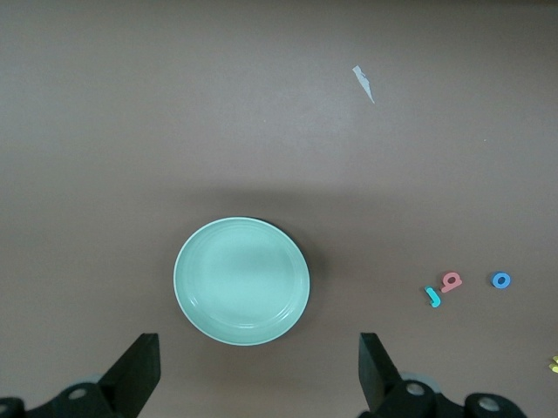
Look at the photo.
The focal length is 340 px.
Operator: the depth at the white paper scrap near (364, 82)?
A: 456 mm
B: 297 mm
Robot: A
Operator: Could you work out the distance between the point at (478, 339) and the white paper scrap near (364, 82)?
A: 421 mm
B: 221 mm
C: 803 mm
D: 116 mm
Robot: A
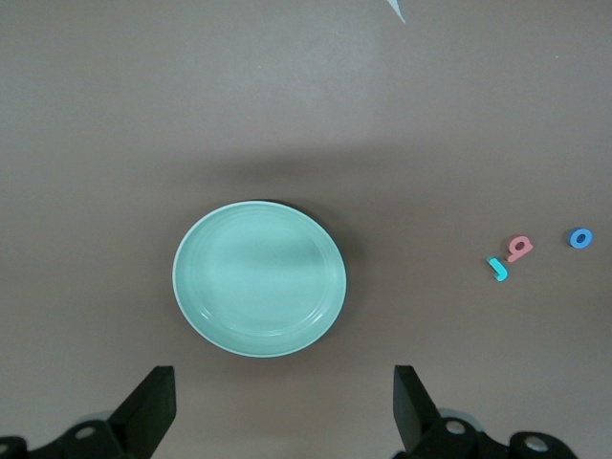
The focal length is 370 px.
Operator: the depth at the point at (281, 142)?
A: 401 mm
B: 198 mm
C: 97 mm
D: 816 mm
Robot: A
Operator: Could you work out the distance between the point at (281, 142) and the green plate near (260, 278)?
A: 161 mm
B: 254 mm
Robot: A
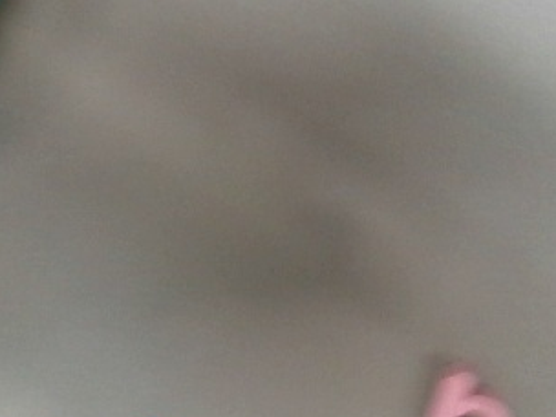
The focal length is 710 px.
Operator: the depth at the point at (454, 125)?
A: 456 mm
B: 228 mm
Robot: B
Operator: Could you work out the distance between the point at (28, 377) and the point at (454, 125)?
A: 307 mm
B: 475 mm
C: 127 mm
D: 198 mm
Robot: D
